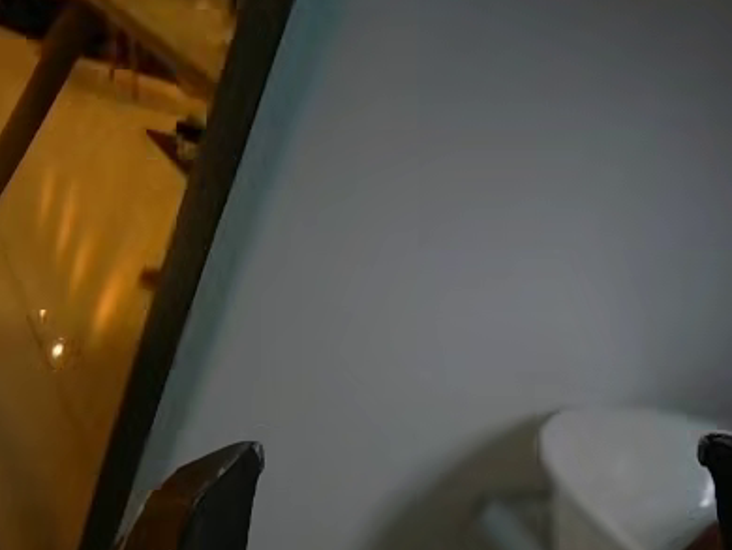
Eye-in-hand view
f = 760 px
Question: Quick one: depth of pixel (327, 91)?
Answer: Its depth is about 7.0 inches.

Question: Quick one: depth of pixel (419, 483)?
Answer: Its depth is about 9.5 inches.

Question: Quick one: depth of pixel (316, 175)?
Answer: Its depth is about 7.2 inches.

